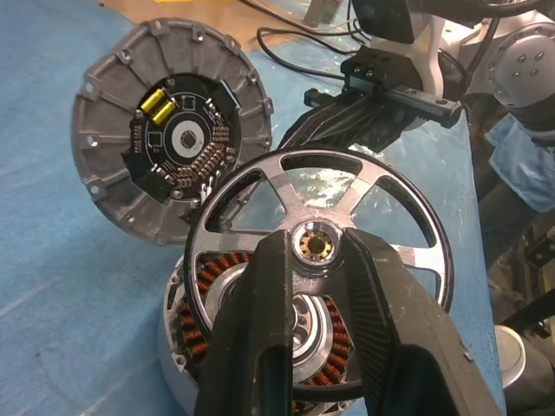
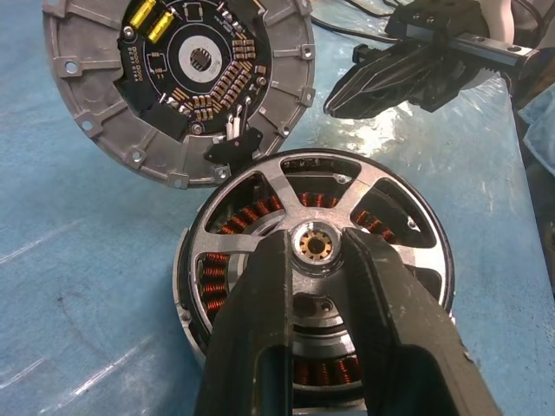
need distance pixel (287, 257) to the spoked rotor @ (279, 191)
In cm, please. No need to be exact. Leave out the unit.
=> 4
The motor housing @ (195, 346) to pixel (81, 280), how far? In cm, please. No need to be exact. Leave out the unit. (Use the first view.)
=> 7
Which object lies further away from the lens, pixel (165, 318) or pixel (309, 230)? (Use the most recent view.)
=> pixel (165, 318)
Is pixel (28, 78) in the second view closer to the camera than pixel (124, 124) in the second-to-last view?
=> nope
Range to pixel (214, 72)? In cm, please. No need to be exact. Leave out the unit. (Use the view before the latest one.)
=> 14
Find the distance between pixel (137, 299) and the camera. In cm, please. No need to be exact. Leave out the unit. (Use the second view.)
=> 13
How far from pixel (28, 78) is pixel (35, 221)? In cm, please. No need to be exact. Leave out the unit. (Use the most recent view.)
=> 11
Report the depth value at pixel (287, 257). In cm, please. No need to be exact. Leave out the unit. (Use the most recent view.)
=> 8
